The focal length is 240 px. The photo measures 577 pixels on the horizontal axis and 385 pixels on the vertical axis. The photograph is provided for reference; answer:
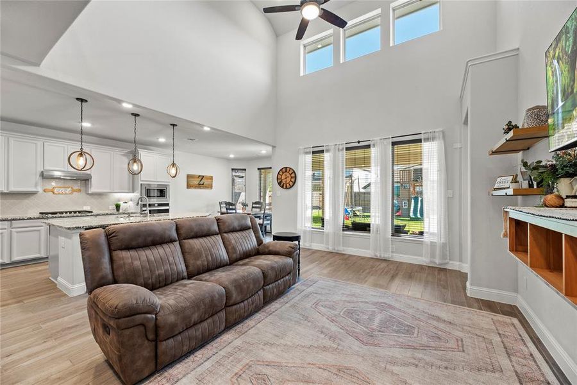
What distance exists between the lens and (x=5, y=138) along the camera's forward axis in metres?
4.48

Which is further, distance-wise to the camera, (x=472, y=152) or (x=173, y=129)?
(x=173, y=129)

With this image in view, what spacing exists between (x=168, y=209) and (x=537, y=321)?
7.39 m

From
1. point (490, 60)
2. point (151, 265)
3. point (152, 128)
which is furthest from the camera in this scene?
point (152, 128)

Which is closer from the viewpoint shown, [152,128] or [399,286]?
[399,286]

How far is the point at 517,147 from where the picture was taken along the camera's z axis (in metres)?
2.53

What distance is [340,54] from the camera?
5.66 metres

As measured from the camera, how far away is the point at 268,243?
3.49 metres

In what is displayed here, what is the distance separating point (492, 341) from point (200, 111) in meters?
5.05

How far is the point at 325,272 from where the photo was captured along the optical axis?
407 centimetres

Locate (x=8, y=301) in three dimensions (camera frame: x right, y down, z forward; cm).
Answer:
(-350, 136, 304)

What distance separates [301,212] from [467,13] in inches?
192

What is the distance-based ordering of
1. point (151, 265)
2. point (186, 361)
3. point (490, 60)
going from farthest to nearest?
point (490, 60) > point (151, 265) > point (186, 361)

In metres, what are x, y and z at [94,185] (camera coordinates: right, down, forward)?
(-4.50, -0.16, 5.64)

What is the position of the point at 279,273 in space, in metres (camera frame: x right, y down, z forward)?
(-0.11, 0.99, 2.98)

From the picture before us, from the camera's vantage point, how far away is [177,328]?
6.03 ft

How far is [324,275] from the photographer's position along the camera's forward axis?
3908 millimetres

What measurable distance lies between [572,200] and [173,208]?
830cm

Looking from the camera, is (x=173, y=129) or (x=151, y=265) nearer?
(x=151, y=265)

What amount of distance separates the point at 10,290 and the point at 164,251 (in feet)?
9.38

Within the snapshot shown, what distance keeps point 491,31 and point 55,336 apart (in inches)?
280

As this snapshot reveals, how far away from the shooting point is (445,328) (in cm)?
238

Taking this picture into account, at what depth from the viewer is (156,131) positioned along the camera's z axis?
5.35m
